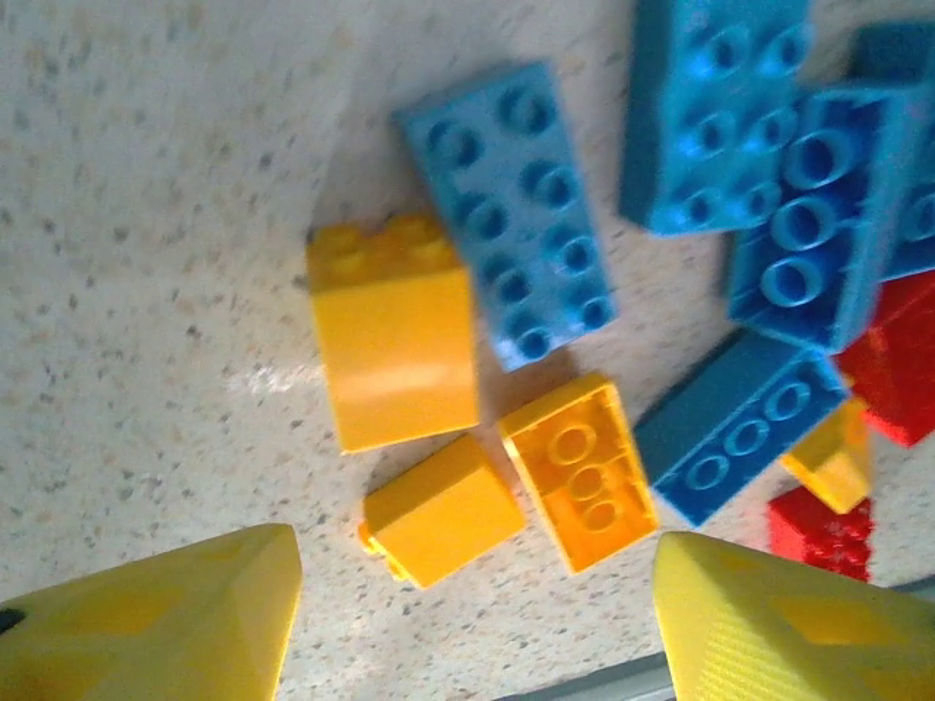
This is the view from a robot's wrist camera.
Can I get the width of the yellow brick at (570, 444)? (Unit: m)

0.032

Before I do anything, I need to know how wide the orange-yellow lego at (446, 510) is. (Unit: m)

0.042

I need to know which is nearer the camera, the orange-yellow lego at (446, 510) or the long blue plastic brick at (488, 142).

long blue plastic brick

